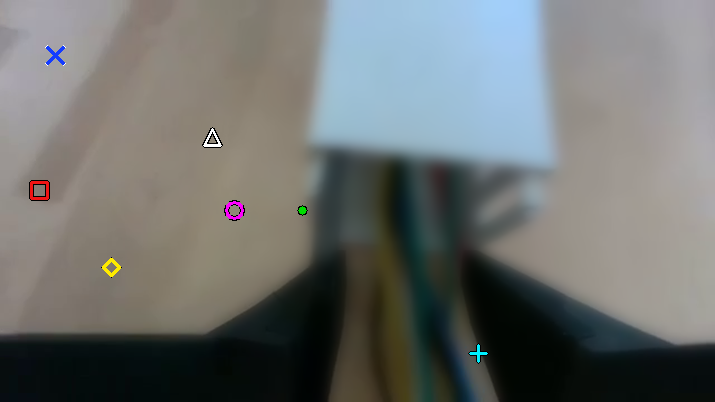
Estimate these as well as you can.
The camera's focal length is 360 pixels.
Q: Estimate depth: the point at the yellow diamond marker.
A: Maybe 124 millimetres.
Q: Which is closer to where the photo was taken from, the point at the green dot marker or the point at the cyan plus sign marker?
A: The point at the cyan plus sign marker is in front.
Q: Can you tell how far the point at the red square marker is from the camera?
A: It's 129 millimetres away.
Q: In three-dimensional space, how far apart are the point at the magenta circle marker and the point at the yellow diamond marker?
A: Looks like 45 millimetres.
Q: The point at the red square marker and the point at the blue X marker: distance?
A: My estimate is 60 millimetres.
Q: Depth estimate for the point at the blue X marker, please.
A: 148 millimetres from the camera.
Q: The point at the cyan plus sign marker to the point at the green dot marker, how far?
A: It comes to 85 millimetres.
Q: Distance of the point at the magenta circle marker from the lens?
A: 137 millimetres.
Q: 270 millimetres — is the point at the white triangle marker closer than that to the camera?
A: yes
